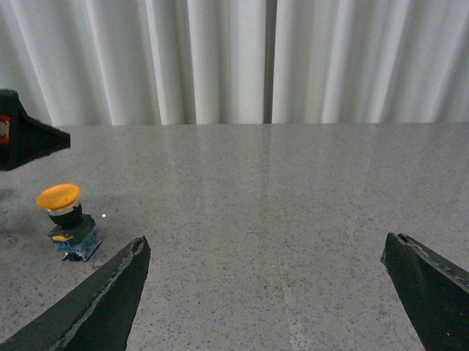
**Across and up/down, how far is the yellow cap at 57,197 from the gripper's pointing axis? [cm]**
18.2 to the left and 8.8 down

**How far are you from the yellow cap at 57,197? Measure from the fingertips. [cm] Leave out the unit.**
25.7

